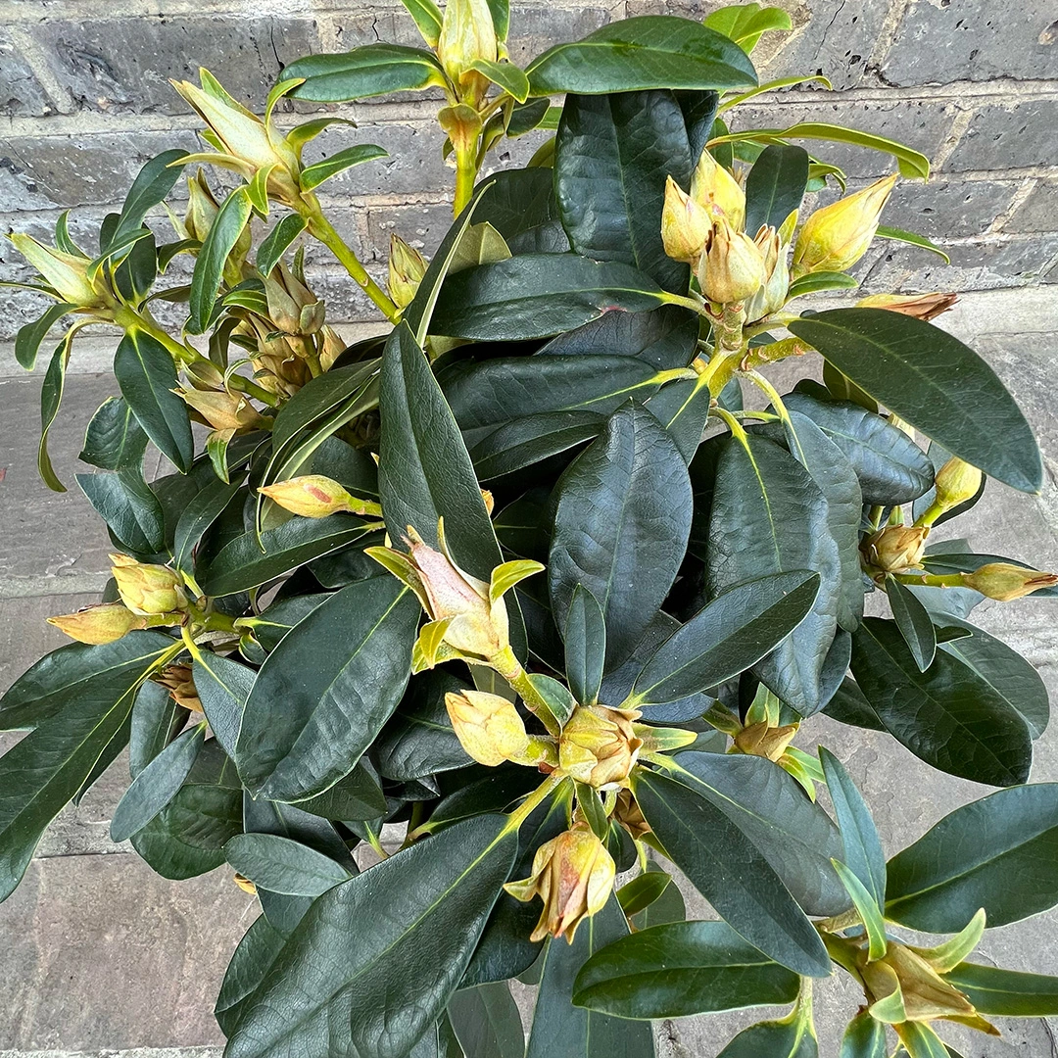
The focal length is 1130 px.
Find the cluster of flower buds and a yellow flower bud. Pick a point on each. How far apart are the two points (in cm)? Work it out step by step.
Cluster of flower buds: at (454, 601), depth ≈ 34.7 cm
Yellow flower bud: at (316, 498), depth ≈ 41.8 cm
Difference across the image ≈ 6.5 cm
Depth difference = 41.8 − 34.7 = 7.1 cm
Total distance = √(difference across the image² + depth difference²) = √(6.5² + 7.1²) = 9.6 cm
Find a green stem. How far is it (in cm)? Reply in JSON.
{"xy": [349, 262], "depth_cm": 49.3}
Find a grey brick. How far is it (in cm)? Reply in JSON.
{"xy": [167, 55], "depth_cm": 91.6}
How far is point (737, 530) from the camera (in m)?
0.42
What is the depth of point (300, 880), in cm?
47.7
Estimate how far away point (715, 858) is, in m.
0.38
